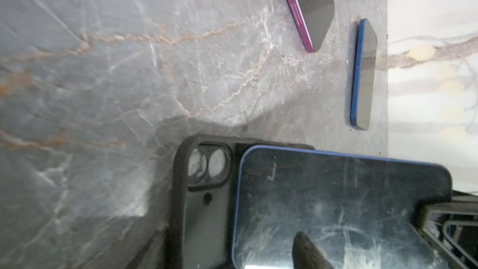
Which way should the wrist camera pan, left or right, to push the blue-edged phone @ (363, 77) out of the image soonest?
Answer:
Left
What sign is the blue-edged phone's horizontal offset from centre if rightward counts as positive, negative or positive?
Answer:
Positive
